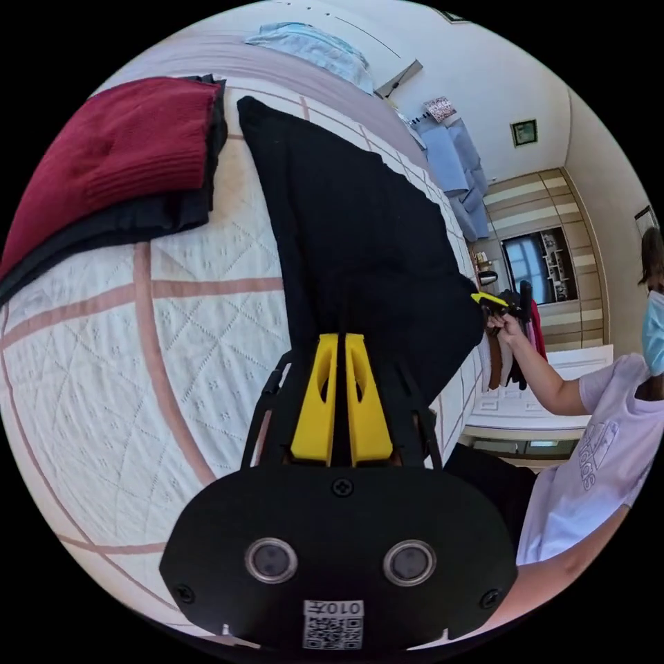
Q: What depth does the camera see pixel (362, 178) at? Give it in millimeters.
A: roughly 270 millimeters
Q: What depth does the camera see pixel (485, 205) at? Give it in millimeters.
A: roughly 2388 millimeters
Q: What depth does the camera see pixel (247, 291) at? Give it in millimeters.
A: roughly 144 millimeters
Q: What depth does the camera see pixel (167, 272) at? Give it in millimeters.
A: roughly 101 millimeters
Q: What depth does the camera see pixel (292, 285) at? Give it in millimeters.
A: roughly 164 millimeters
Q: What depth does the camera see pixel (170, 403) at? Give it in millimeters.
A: roughly 99 millimeters
